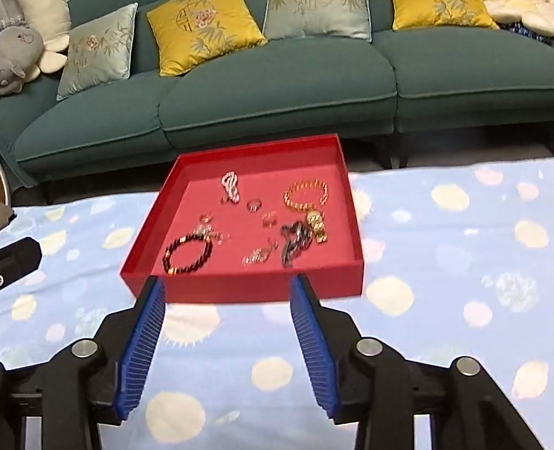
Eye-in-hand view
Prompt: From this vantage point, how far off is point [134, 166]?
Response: About 111.2 cm.

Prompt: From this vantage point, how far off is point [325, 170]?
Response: About 48.7 cm.

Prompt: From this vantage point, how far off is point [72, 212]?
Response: About 51.4 cm.

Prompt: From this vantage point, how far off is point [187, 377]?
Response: About 28.1 cm.

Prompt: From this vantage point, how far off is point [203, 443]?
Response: About 23.0 cm.

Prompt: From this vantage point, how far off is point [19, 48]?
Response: About 100.9 cm.

